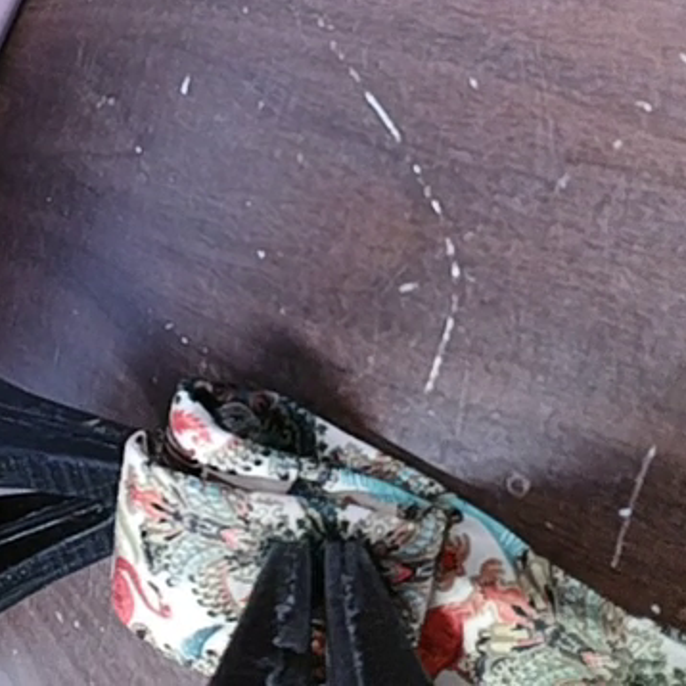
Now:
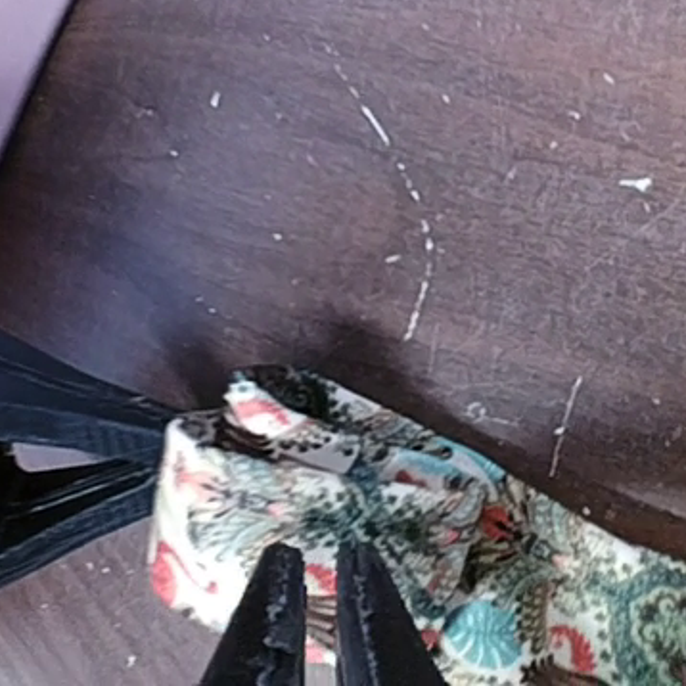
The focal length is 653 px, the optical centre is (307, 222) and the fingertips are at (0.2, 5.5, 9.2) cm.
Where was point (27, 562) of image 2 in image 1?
out of view
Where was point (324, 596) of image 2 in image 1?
out of view
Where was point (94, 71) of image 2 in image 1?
[53, 56]
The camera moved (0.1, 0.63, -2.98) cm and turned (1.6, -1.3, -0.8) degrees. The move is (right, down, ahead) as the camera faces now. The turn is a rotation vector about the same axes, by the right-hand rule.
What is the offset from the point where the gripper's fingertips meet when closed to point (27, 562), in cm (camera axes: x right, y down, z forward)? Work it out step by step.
Same point in image 1: out of view, so can't triangulate
Estimated depth ≈ 13.4 cm
Right of the camera ≈ -6.8 cm
Down from the camera ≈ 8.3 cm
Offset = (right, down, depth) - fingertips = (-6.8, 8.3, 13.4) - (0.2, 5.5, 9.2) = (-7.0, 2.8, 4.2) cm
Would closing now pinch that exact spot? no
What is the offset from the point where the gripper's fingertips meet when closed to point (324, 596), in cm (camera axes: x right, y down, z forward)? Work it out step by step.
Same point in image 1: out of view, so can't triangulate
Estimated depth ≈ 9.2 cm
Right of the camera ≈ 0.3 cm
Down from the camera ≈ 6.0 cm
Offset = (right, down, depth) - fingertips = (0.3, 6.0, 9.2) - (0.2, 5.5, 9.2) = (0.1, 0.5, 0.0) cm
Would closing now pinch that exact spot? yes
